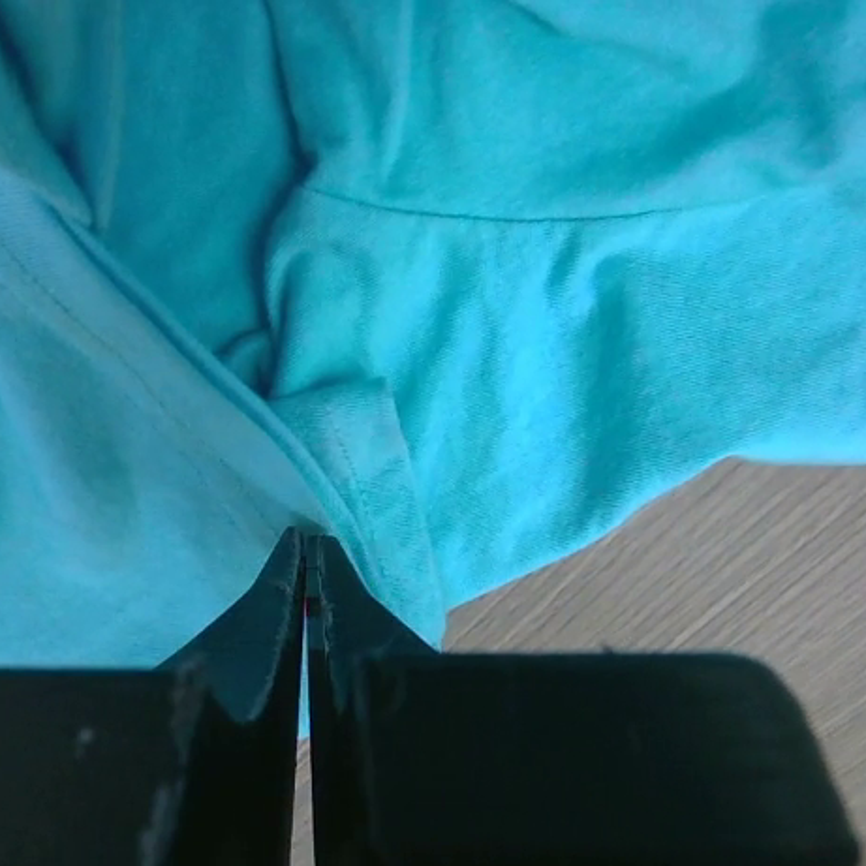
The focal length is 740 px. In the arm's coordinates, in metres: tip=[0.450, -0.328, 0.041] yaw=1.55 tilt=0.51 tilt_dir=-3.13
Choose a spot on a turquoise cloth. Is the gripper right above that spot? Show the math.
Turquoise cloth: at (109, 292)
Where the gripper would land: (312, 505)
Error right in the picture ≈ -0.038 m
Error up in the picture ≈ 0.049 m
Picture right, in the arm's axes = (cos(yaw), sin(yaw)) = (cos(1.55), sin(1.55)) = (0.021, 1.000)
Picture up, in the arm's axes = (-sin(yaw), cos(yaw)) = (-1.000, 0.021)
Move = error right × picture right + error up × picture up = -0.038 × (0.021, 1.000) + 0.049 × (-1.000, 0.021) = (-0.050, -0.037) m
New position = tip + move = (0.450, -0.328) + (-0.050, -0.037) = (0.400, -0.365) m
Distance to move = √((-0.050)² + (-0.037)²) = 0.062 m
Lined up (within 0.02 m)? 0.062 ≥ 0.02, so no
